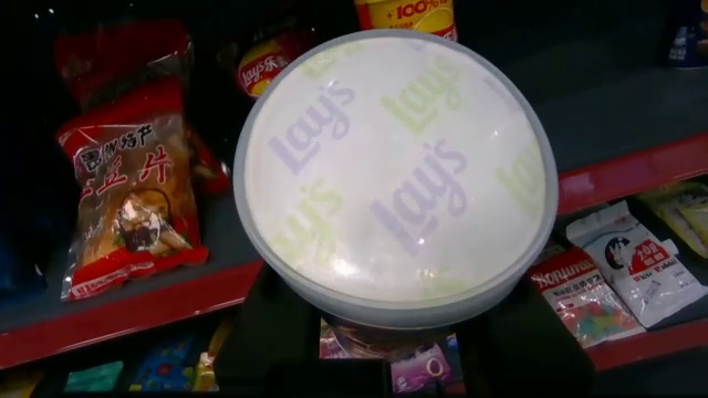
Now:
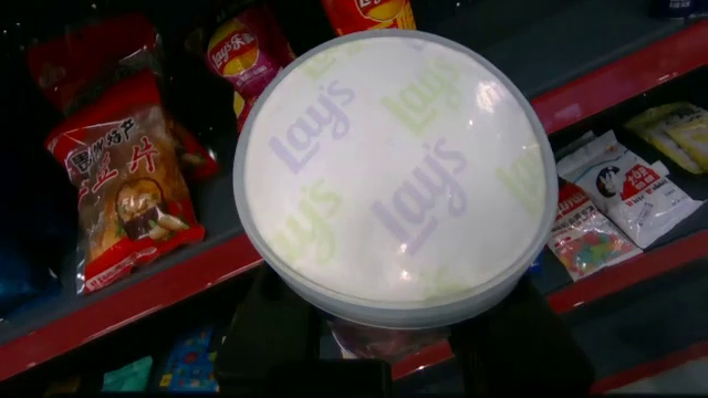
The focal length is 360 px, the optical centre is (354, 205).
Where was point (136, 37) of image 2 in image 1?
[168, 42]
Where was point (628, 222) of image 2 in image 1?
[634, 298]
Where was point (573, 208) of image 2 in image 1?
[579, 274]
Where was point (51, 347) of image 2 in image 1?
[22, 353]
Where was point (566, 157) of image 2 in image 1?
[577, 221]
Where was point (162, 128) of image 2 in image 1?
[179, 138]
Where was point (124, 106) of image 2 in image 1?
[145, 110]
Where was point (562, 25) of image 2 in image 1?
[599, 99]
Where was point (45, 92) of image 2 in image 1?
[66, 82]
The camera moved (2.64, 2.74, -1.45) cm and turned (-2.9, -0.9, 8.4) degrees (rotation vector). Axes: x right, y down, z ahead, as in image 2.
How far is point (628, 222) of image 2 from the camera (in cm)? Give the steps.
Same point in image 1: (634, 298)
Lens distortion: small
With the camera's turn undone = (634, 298) rotated by (2.9, 0.9, -8.4) degrees = (650, 238)
Parallax in x = 650 - 628 = 22 px
Pixels from centre = 650 - 354 = 296 px
Depth = (focal length * move right - pixels from centre * move ahead) / parallax = (360 * 2.64 - 296 * (-1.45)) / 22 = (950.4 - (-429.2)) / 22 = 1379.6 / 22 = 62.7 cm
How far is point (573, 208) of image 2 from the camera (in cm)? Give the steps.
Same point in image 1: (579, 274)
Lens distortion: small
With the camera's turn undone = (579, 274) rotated by (2.9, 0.9, -8.4) degrees = (592, 222)
Parallax in x = 592 - 573 = 19 px
Pixels from centre = 592 - 354 = 238 px
Depth = (focal length * move right - pixels from centre * move ahead) / parallax = (360 * 2.64 - 238 * (-1.45)) / 19 = (950.4 - (-345.1)) / 19 = 1295.5 / 19 = 68.2 cm
